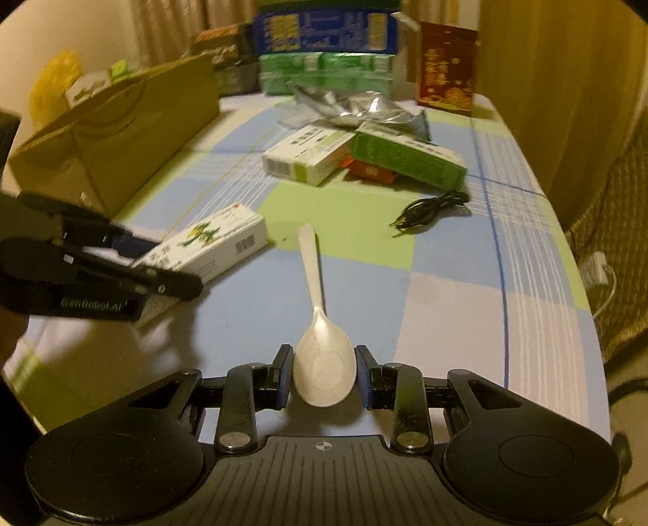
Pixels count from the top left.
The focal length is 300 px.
Q1. The surface at [388, 463] or the white spoon @ [320, 324], which one's closer?
A1. The surface at [388, 463]

Q2. Is the surface at [271, 133] farther from the camera than the surface at [350, 139], or is it the other way around?
A2. The surface at [271, 133]

Q3. Report the depth value at the surface at [480, 210].
A3. 26.7 centimetres

Q4. Okay, the surface at [275, 105] versus the surface at [215, 341]: which one's closer to the camera?
A4. The surface at [215, 341]

Q5. What's the camera depth reading for the surface at [353, 407]?
A5. 15.4 centimetres

Q6. How far apart, point to point, are the surface at [271, 133] and the white spoon @ [320, 324]?
A6. 35.7 centimetres

Q7. Estimate how far the surface at [480, 210] lies from the surface at [350, 139] in the physical scene.
A7. 16.5 centimetres

